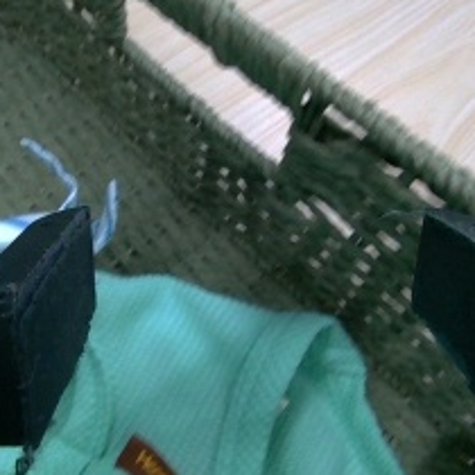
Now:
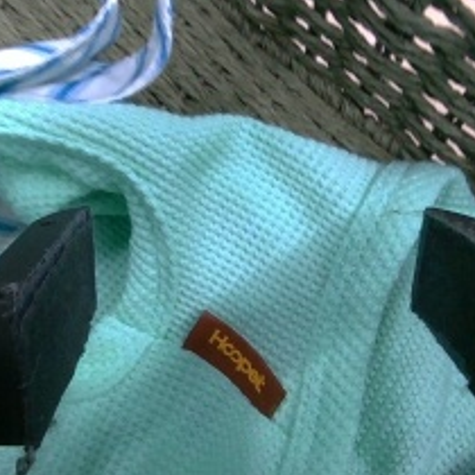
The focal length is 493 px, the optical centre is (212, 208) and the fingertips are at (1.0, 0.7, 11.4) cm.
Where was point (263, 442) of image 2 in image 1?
out of view
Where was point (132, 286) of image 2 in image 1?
[75, 413]
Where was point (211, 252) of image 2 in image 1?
[139, 384]
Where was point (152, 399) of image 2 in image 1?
out of view
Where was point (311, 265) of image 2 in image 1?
[216, 395]
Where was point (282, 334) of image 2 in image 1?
[194, 455]
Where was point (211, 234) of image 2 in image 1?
[140, 369]
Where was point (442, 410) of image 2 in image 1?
out of view
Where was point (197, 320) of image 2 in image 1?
[128, 441]
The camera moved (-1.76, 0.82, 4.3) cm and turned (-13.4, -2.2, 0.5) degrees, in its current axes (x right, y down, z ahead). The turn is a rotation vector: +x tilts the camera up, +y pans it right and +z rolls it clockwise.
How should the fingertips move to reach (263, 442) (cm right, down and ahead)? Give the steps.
In image 1: out of view, so can't triangulate
Depth ~ 13.3 cm
Right of the camera = (x - centre x) * depth / focal length = (263 - 212) * 13.3 / 493 = 1.4 cm
Down from the camera = (y - centre y) * depth / focal length = (442 - 208) * 13.3 / 493 = 6.3 cm
Offset = (right, down, depth) - fingertips = (1.4, 6.3, 13.3) - (1.0, 0.7, 11.4) = (0.4, 5.6, 1.9) cm
Between the fingers? no
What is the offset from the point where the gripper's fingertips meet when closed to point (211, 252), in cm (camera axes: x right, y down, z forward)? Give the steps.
In image 1: (139, 384)
Lens distortion: small
Corrected for the turn = (139, 384) rotated by (13.4, 2.2, -0.5) degrees = (163, 262)
Parallax in x = 163 - 211 = -48 px
Pixels from centre = 163 - 212 = -49 px
Depth = (focal length * move right - pixels from centre * move ahead) / parallax = (493 * (-1.76) - (-49) * 4.3) / (-48) = (-867.68 - (-210.7)) / (-48) = -656.98 / (-48) = 13.7 cm
Right of the camera = (x - centre x) * depth / focal length = (211 - 212) * 13.7 / 493 = 0.0 cm
Down from the camera = (y - centre y) * depth / focal length = (252 - 208) * 13.7 / 493 = 1.2 cm
Offset = (right, down, depth) - fingertips = (0.0, 1.2, 13.7) - (1.0, 0.7, 11.4) = (-1.0, 0.5, 2.3) cm
Between the fingers? no
